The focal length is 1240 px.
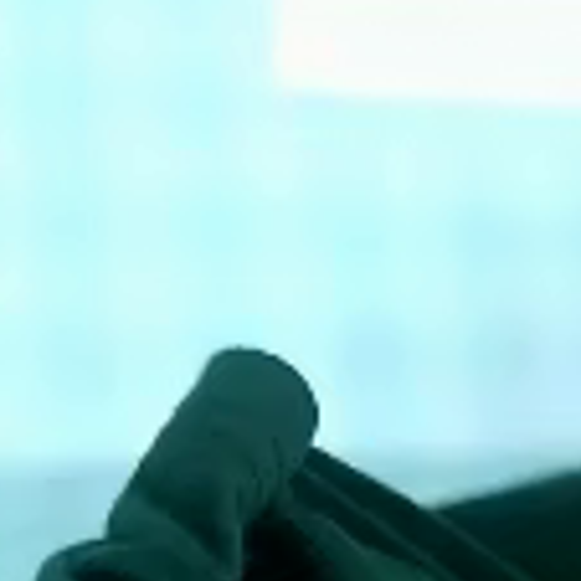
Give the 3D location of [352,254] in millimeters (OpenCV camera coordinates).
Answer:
(33, -19, 683)

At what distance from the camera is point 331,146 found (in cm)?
71.1

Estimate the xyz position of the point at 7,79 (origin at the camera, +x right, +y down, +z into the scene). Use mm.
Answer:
(-151, -113, 668)

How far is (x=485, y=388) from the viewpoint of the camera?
672 millimetres

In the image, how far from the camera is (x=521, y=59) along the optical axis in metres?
0.782

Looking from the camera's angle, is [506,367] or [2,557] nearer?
[2,557]

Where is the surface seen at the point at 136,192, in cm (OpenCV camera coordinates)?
(-8.2, -5.2, 66.0)

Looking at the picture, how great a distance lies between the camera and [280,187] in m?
0.689

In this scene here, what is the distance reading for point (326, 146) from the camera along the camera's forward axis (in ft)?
2.331

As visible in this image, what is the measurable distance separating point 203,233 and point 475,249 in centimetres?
15.8

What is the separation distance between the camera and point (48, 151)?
2.150 ft

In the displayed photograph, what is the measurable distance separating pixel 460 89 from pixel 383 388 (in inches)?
8.13

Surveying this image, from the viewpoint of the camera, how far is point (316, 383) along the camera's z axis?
25.27 inches

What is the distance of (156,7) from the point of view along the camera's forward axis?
2.361 ft

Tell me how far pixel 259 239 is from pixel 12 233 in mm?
132

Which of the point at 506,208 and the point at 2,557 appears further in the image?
the point at 506,208

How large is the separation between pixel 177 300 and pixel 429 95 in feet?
0.705

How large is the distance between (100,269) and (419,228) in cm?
18.5

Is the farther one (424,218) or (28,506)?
(424,218)

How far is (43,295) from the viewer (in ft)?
2.023

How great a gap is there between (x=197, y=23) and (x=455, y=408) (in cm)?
26.5
